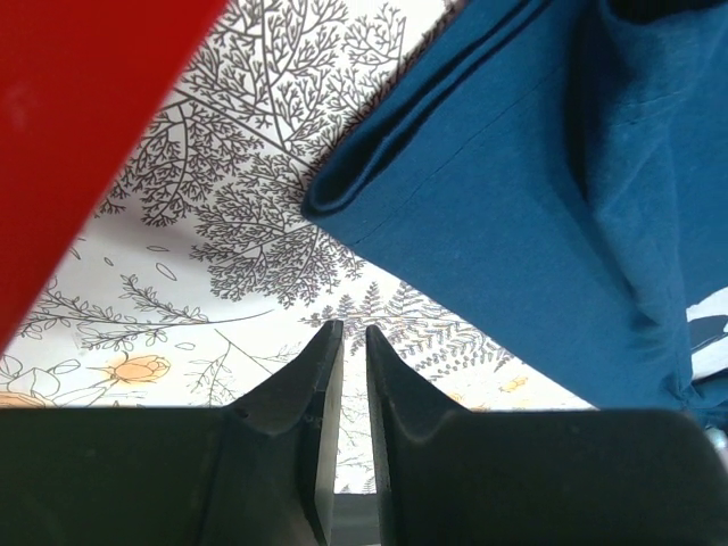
> Is the separation between pixel x=666, y=435 and the camera under 0.07 m?
(A) Yes (B) No
A
> depth from camera for pixel x=408, y=327
(A) 1.075 m (B) 0.201 m (C) 0.614 m (D) 0.351 m
B
> How far off is pixel x=691, y=369 from whoever took this picture?
(A) 0.225 m (B) 0.147 m (C) 0.345 m (D) 0.529 m
C
> Compare pixel x=172, y=271 with pixel x=330, y=102: which one is closer to the camera?
(A) pixel x=172, y=271 (B) pixel x=330, y=102
B
> how far is pixel x=691, y=369 from pixel x=172, y=271 in real life
(A) 0.388 m (B) 0.676 m
A
> Tell me if pixel x=353, y=84 is farther away than pixel x=621, y=241.
(A) No (B) Yes
A
